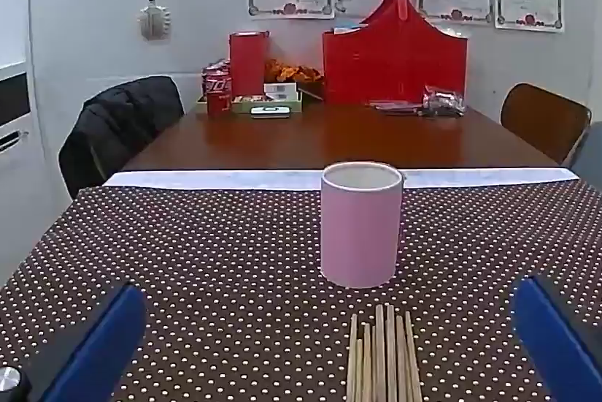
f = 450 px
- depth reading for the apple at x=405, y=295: no apple in view
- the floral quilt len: not visible
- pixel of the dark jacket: x=120, y=127
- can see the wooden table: 1
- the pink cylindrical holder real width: 0.073 m
